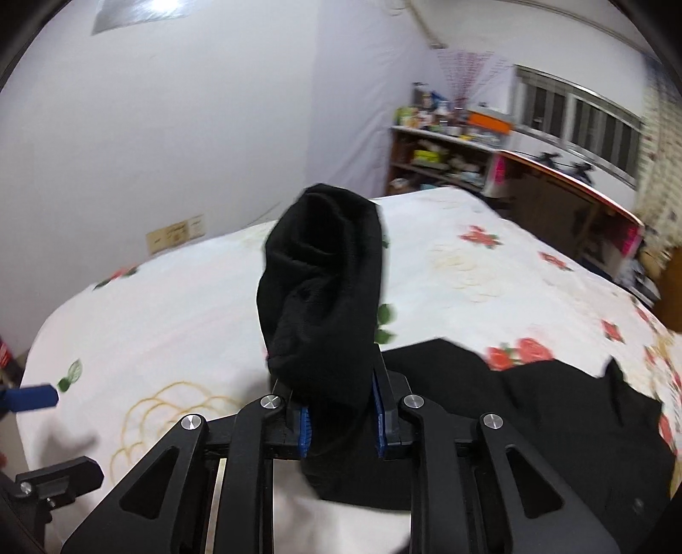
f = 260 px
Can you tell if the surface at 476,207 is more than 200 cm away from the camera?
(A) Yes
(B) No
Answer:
(B)
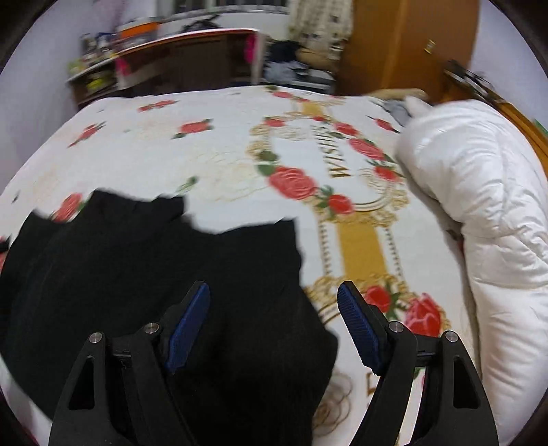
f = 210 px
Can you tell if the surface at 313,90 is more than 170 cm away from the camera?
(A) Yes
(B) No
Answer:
(B)
